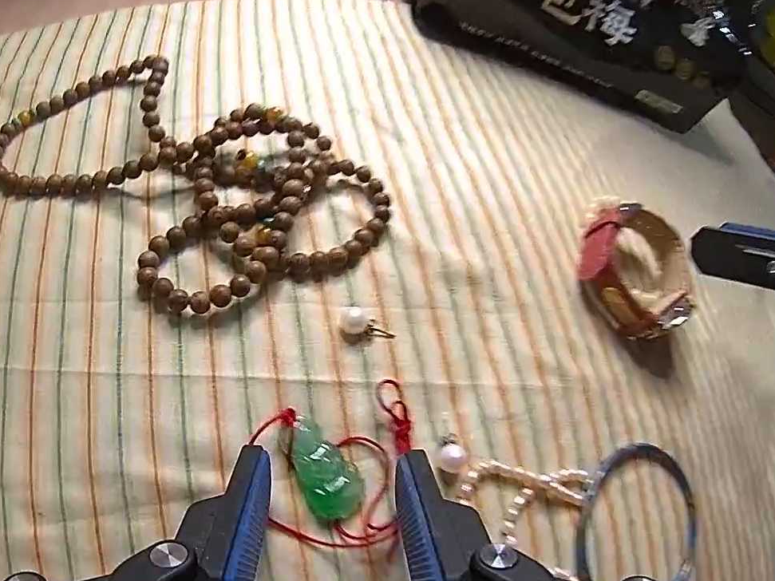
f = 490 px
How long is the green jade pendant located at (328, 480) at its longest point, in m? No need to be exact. 0.03 m or so.
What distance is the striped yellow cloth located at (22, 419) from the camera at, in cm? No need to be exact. Depth: 12 cm.
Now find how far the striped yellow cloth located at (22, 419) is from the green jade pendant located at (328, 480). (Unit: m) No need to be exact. I get 0.09 m.
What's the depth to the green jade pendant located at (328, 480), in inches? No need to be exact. I'd say 5 in.
